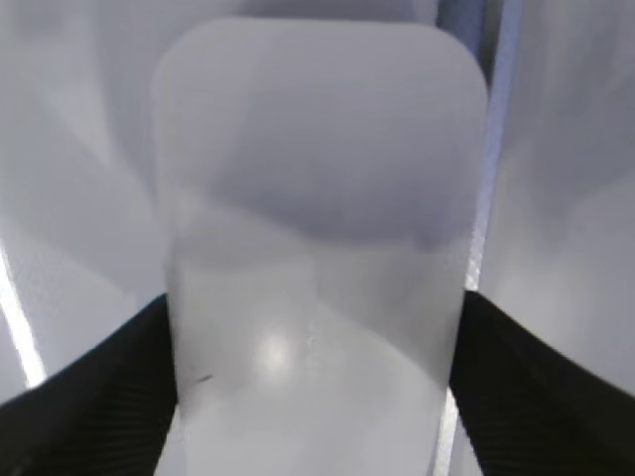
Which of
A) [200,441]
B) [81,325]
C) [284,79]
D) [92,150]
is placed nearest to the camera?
[284,79]

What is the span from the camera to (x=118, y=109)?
133mm

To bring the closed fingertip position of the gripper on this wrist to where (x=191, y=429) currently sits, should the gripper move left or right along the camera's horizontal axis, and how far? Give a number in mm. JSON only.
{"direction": "left", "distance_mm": 28}

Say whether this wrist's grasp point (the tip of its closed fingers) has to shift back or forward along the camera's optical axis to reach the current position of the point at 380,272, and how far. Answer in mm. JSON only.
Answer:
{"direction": "back", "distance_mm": 21}

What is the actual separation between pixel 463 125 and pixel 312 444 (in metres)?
0.078

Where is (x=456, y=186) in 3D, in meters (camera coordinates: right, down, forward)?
(0.027, -0.007, 0.097)

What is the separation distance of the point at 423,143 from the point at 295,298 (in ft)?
0.134

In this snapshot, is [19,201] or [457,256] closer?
[457,256]

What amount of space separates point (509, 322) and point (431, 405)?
0.028 metres

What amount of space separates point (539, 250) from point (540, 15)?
75mm

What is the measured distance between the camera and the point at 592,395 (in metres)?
0.076

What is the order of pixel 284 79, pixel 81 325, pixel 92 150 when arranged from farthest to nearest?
1. pixel 81 325
2. pixel 92 150
3. pixel 284 79

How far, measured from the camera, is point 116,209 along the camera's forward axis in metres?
0.146

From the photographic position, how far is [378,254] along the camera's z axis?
9.9 centimetres

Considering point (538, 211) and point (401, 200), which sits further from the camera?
point (538, 211)

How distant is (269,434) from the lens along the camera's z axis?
4.41 inches

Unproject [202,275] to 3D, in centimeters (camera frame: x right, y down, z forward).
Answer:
(-2.4, 1.1, 10.0)

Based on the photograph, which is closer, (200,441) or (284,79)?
(284,79)

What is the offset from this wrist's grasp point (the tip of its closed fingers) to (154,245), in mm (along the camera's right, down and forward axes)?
(-50, -17, 31)

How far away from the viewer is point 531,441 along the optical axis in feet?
0.262

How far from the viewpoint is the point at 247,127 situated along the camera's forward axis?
0.304ft

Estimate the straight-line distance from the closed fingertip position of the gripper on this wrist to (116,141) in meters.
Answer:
0.075

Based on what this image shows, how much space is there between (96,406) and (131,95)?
0.280ft

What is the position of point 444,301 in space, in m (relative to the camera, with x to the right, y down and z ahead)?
(0.027, 0.018, 0.104)

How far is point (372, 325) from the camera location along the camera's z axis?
4.09 inches

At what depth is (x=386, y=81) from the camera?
9.1 centimetres

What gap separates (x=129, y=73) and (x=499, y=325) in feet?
0.357
